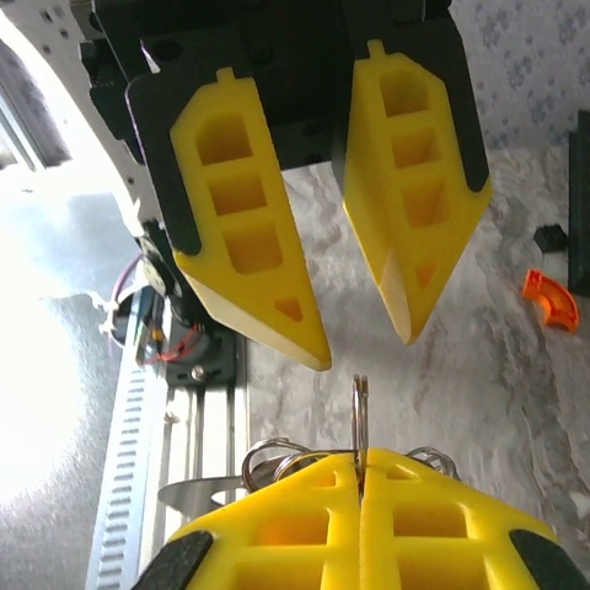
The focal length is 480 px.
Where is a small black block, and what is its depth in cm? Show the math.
Location: (551, 239)
Opposite edges: (535, 241), (567, 236)
Size in the image = √((567 − 535)² + (241 − 236)²) = 32 px
Physical size ≈ 4.0 cm
Distance from the camera = focal length × physical size / size in the image = 480 × 4.0 / 32 = 60.0 cm
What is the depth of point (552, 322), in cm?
54.3
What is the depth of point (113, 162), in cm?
38.8
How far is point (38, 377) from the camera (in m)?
0.492
